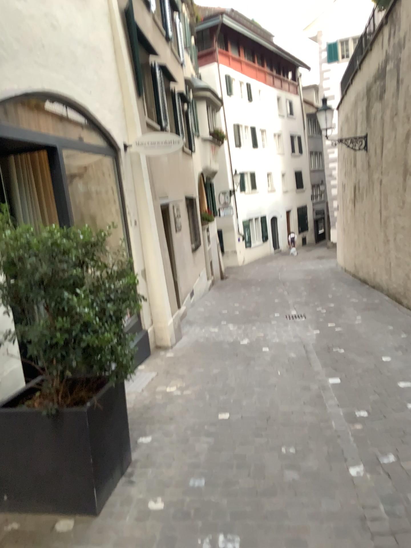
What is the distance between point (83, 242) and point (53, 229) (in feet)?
0.57

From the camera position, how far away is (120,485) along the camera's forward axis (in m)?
2.76

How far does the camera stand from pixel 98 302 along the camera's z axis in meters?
2.55

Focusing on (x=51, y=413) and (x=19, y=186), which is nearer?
(x=51, y=413)

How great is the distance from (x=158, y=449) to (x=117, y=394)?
655 millimetres

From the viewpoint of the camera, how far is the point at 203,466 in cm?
293

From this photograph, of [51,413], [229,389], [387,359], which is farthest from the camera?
[387,359]

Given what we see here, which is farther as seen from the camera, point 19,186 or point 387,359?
point 387,359

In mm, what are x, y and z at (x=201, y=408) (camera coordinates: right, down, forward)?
(-44, 1172, 3908)

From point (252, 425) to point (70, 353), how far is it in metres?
1.70

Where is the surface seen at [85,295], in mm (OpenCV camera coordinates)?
(-658, 126, 2480)

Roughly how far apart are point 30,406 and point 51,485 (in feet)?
1.48

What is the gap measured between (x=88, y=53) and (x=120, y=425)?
3.88m

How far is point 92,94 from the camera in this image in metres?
4.77

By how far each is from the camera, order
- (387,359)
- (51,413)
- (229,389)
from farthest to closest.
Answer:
1. (387,359)
2. (229,389)
3. (51,413)

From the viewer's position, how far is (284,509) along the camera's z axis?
2438 millimetres

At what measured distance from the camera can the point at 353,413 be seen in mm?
3621

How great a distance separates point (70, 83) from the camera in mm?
4246

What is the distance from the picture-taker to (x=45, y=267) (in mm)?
2369

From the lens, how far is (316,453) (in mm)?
3018

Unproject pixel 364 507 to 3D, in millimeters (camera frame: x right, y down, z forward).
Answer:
(833, 1243, 2406)

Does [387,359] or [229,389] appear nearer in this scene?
[229,389]

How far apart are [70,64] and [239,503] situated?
3.99m
